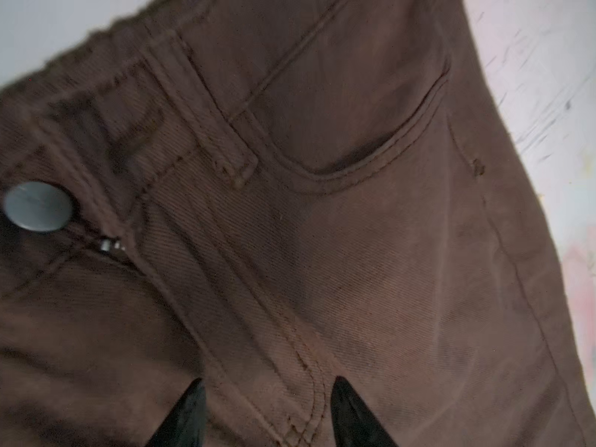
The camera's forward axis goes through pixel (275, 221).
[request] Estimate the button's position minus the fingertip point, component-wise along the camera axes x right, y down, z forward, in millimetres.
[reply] (-76, -62, -11)
